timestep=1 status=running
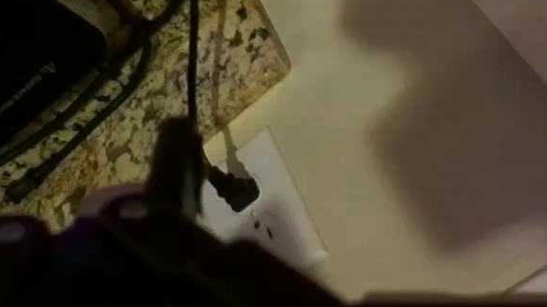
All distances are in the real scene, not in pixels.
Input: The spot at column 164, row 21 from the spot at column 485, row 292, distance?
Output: 35.2 cm
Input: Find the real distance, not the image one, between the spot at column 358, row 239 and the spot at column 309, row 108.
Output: 11.9 cm
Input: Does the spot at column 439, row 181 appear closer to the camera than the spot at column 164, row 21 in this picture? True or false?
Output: True
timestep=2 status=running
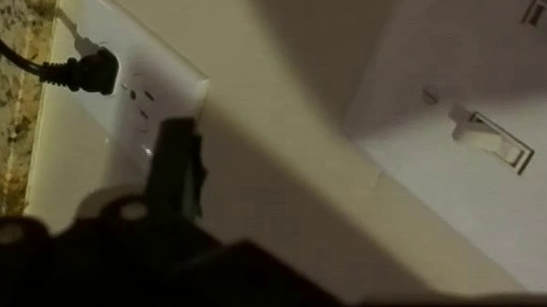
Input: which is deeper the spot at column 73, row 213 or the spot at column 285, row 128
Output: The spot at column 73, row 213
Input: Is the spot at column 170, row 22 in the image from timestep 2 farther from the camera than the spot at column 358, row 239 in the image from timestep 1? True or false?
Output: False
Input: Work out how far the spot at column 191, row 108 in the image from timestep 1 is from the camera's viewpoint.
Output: 51.7 cm
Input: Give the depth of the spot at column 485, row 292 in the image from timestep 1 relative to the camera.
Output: 40.3 cm
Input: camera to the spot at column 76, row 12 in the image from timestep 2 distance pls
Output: 44.4 cm
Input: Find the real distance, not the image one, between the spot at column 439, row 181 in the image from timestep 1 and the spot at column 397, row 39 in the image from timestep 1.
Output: 11.8 cm
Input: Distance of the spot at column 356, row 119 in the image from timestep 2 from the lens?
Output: 29.3 cm
